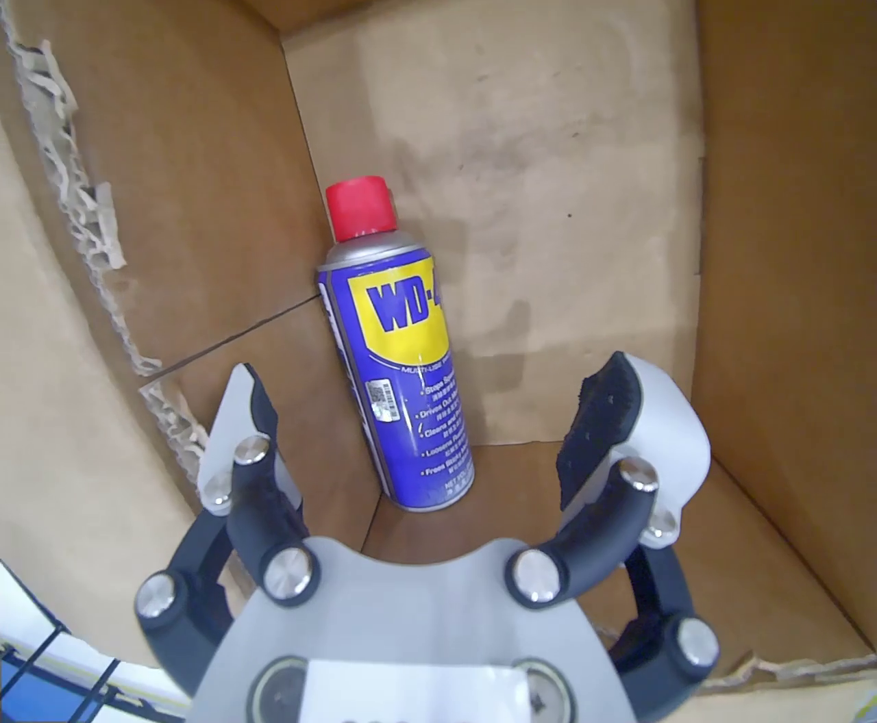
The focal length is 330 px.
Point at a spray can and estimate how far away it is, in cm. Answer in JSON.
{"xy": [379, 287], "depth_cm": 15.7}
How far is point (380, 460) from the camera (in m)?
0.200
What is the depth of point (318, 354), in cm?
17.4
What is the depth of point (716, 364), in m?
0.187
